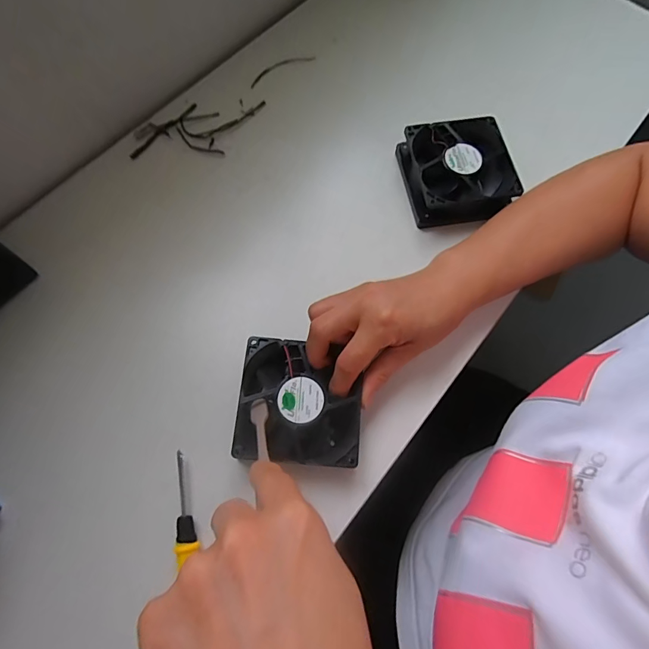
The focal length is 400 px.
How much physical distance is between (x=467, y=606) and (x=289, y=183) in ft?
1.227

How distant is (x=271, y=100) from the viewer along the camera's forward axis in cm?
43.6

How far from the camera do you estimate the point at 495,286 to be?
32.6cm

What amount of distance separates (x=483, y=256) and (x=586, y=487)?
0.175 meters

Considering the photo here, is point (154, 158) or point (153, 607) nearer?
point (153, 607)

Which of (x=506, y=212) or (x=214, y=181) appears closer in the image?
(x=506, y=212)

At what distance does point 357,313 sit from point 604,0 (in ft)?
1.998

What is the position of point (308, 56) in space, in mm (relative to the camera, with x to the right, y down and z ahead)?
(-18, -307, 463)

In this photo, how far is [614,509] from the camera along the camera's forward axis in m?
0.211

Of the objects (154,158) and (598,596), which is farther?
(154,158)

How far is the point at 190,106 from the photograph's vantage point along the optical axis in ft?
1.410

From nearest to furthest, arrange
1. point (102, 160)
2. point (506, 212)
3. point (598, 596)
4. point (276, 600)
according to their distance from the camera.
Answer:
1. point (276, 600)
2. point (598, 596)
3. point (506, 212)
4. point (102, 160)

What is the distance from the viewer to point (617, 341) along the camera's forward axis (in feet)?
0.952

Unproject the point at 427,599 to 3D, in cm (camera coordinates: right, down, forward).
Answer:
(9.8, 26.2, 38.5)

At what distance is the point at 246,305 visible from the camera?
0.414 m

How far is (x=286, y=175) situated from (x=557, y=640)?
40.0 centimetres

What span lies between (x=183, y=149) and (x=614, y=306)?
580mm

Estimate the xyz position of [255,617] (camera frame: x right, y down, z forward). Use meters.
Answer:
(-0.024, 0.100, 0.138)

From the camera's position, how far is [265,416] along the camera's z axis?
297mm

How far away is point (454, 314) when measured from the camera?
12.39 inches

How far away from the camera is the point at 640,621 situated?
0.175m

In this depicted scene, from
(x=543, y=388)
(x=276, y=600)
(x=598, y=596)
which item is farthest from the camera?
(x=543, y=388)

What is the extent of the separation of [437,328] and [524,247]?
0.099 metres
